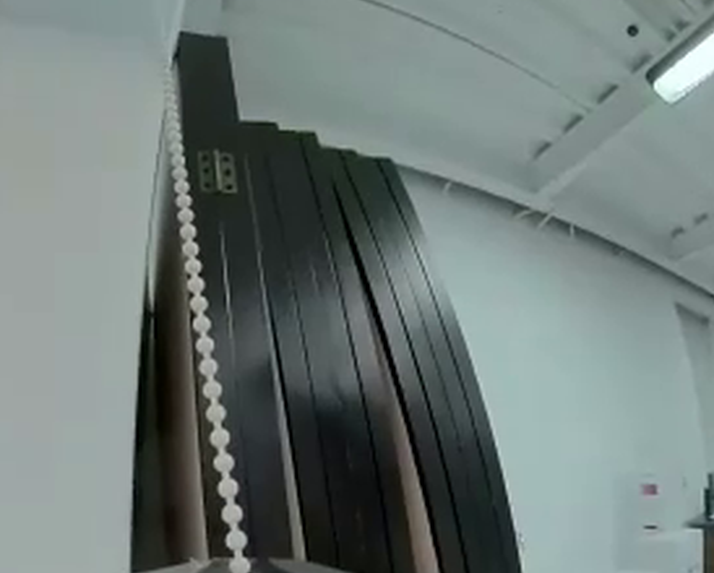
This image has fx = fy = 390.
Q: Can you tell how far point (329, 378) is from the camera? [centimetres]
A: ~42.0 cm
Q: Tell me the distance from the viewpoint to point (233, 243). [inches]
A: ~12.4 in
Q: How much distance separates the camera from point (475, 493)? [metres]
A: ~0.449 m
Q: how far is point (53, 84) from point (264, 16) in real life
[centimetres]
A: ~146.0 cm
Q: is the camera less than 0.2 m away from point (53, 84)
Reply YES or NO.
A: NO
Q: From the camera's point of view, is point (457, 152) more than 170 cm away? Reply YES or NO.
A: YES
